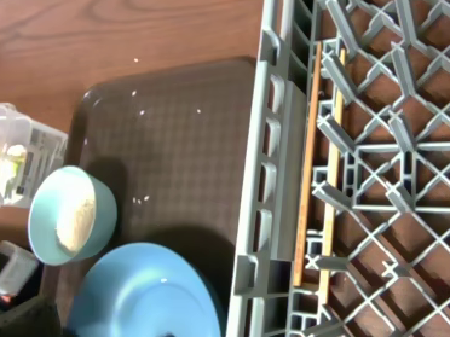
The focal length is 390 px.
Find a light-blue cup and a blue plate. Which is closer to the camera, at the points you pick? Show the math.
Light-blue cup: at (69, 179), depth ≈ 48.8 cm
Blue plate: at (142, 306), depth ≈ 44.1 cm
Depths: 44.1 < 48.8
Closer: blue plate
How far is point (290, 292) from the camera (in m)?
0.355
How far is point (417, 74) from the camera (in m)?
0.356
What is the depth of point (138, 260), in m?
0.441
